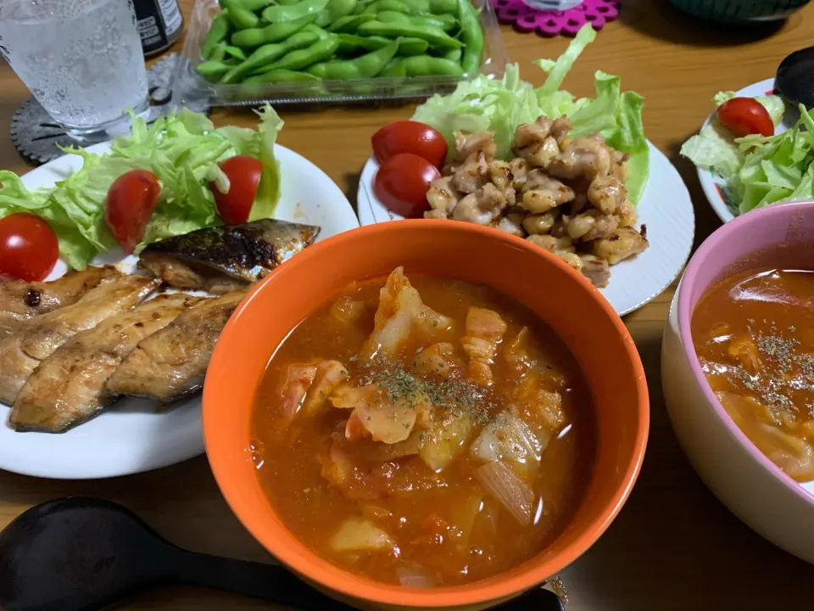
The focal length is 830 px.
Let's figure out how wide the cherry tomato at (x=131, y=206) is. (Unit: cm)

Around 2.0cm across.

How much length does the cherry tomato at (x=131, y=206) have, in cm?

About 3.4cm.

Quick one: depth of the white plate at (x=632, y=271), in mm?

It's roughly 328mm from the lens.

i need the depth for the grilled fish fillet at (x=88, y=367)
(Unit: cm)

29.6cm, roughly.

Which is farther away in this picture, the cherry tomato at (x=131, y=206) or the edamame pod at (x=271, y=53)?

The edamame pod is further.

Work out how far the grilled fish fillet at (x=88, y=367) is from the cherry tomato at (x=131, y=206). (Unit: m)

Around 0.084m.

